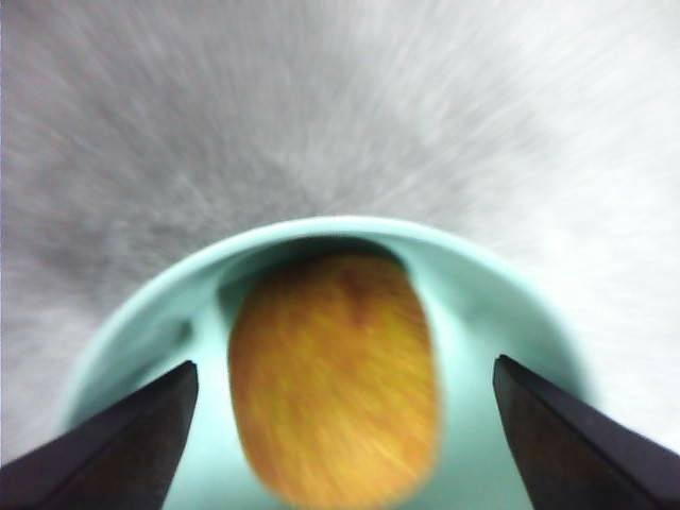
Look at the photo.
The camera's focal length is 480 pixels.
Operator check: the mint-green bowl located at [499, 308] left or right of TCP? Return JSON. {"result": "right"}
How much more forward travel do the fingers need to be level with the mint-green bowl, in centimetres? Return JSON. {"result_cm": 3.5}
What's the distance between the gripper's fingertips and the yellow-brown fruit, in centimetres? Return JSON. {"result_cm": 1.0}
